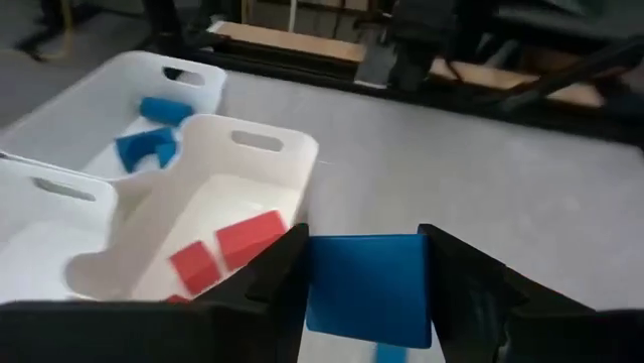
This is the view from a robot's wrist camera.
Distance of the spot at (127, 90) from the lens? -> Somewhere near 16.0 inches.
Depth to the spot at (178, 178), please. -> Around 12.8 inches.
Along the camera's depth axis, how much farther is the spot at (29, 187) than the spot at (457, 343)? -> The gap is 8.2 inches.
The spot at (178, 178) and the spot at (457, 343): distance? -> roughly 12.2 inches
